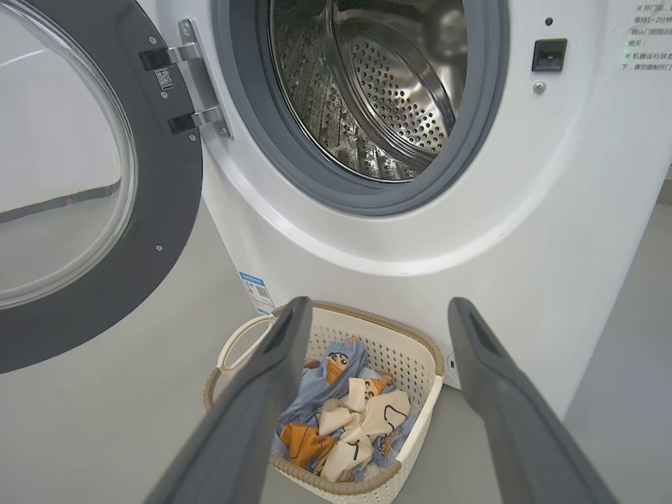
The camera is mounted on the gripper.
whats closer to the camera the spot at pixel column 133, row 365 or the spot at pixel column 330, row 465
Answer: The spot at pixel column 330, row 465 is the nearer one.
Find the depth of the spot at pixel column 436, row 360.
Answer: Close to 41.0 cm.
Where along the depth axis is the spot at pixel column 429, row 229, counting from the camera?
Answer: The depth is 37.6 cm.
The spot at pixel column 584, row 269 or the spot at pixel column 488, row 239, which one's closer?
Answer: That's the spot at pixel column 584, row 269.
